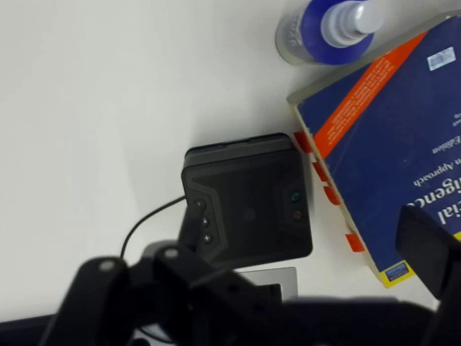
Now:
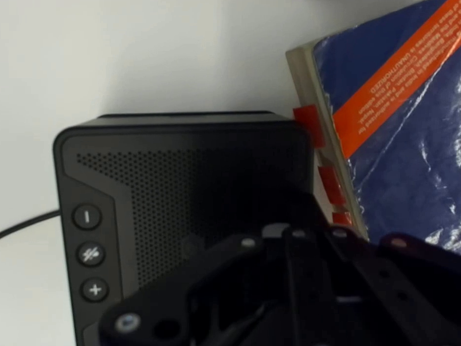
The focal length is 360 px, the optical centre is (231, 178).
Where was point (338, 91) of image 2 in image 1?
[314, 124]
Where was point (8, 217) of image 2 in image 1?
[149, 208]
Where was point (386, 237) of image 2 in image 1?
on the gripper
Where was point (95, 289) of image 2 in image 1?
[207, 237]
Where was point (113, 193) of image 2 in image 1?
[210, 193]
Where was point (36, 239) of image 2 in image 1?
[164, 218]
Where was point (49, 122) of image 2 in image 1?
[164, 156]
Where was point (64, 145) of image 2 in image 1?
[186, 174]
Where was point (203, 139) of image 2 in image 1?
[248, 163]
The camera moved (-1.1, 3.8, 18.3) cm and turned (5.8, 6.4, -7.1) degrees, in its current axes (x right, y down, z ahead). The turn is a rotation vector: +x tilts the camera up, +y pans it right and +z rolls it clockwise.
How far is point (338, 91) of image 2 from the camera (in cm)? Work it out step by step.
In image 1: (314, 124)
Lens distortion: small
With the camera's turn undone = (314, 124) rotated by (-5.8, -6.4, 7.1) degrees = (276, 169)
Shift in y = 169 - 91 = 78 px
Pixels from centre = 169 - 178 = -9 px
Depth = (focal length * move down - pixels from centre * move ahead) / shift = (360 * 3.8 - (-9) * 18.3) / 78 = (1368 - (-164.7)) / 78 = 1532.7 / 78 = 19.7 cm
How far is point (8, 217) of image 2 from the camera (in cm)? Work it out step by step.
In image 1: (149, 208)
Lens distortion: small
With the camera's turn undone = (149, 208) rotated by (-5.8, -6.4, 7.1) degrees = (99, 233)
Shift in x = 99 - 8 = 91 px
Pixels from centre = 99 - 231 = -132 px
Depth = (focal length * move right - pixels from centre * move ahead) / shift = (360 * (-1.1) - (-132) * 18.3) / 91 = (-396 - (-2415.6)) / 91 = 2019.6 / 91 = 22.2 cm
